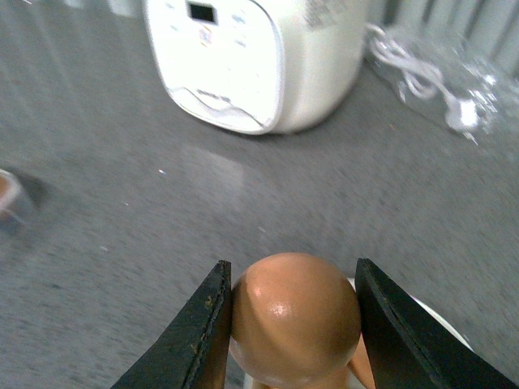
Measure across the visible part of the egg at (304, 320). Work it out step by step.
Real span: about 3.5 cm
Edge pixels: (233, 317), (360, 324)
Span in the image = sqrt((360 - 233)^2 + (324 - 317)^2) = 127 px
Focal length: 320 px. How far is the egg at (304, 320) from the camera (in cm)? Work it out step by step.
Distance = focal length * real span / span in the image = 320 * 3.5 / 127 = 8.8 cm
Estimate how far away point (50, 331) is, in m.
0.224
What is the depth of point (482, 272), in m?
0.243
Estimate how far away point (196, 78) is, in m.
0.317
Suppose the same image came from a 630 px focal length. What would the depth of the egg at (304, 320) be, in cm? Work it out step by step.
Distance = focal length * real span / span in the image = 630 * 3.5 / 127 = 17.4 cm
